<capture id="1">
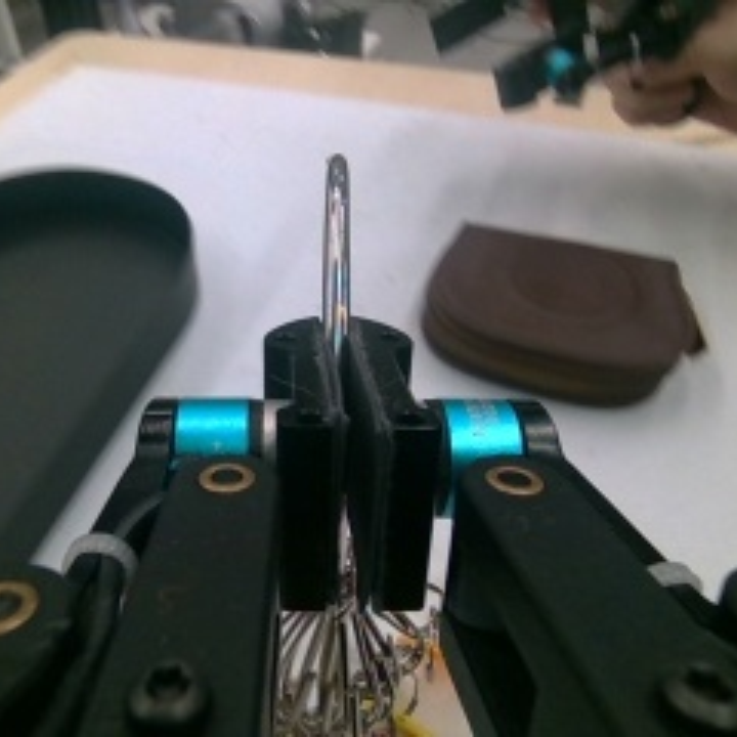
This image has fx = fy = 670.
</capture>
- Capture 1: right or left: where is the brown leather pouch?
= right
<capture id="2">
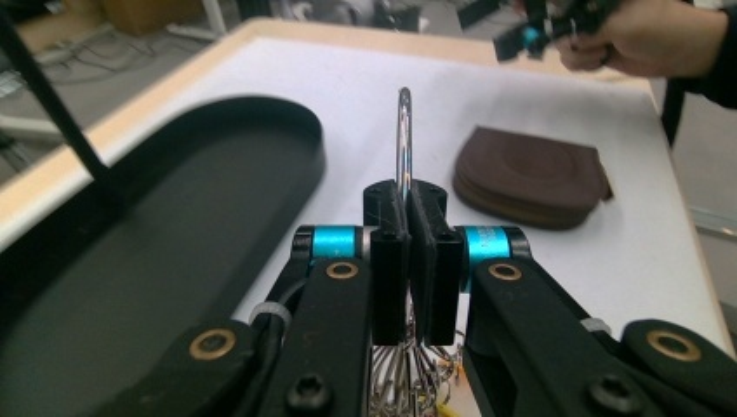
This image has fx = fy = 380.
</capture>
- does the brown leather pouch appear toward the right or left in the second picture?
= right
